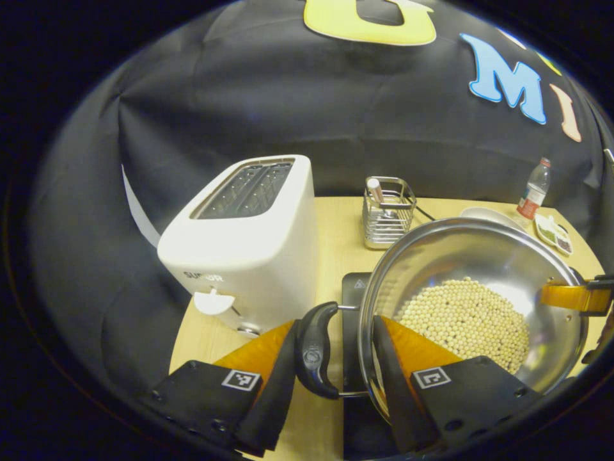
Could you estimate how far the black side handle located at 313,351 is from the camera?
4.1 in
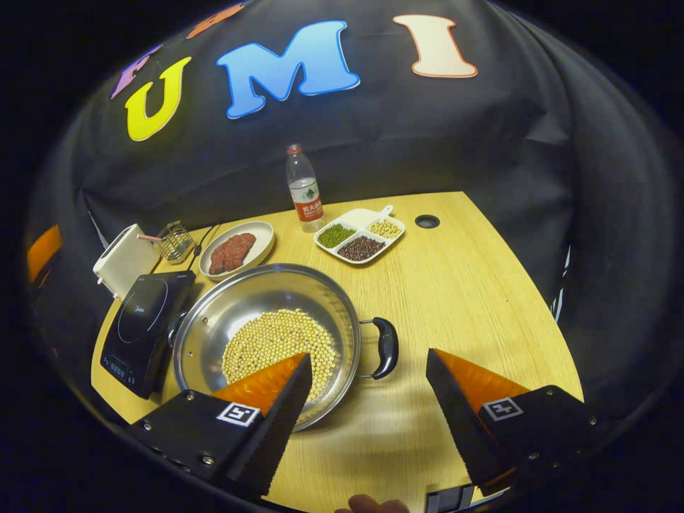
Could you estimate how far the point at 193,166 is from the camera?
21.1 in
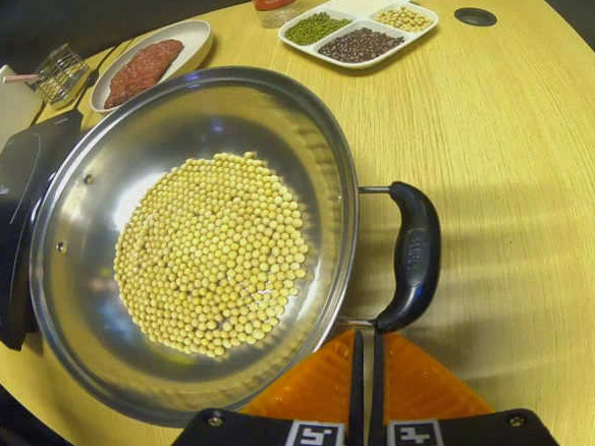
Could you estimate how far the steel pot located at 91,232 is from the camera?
10.2 in
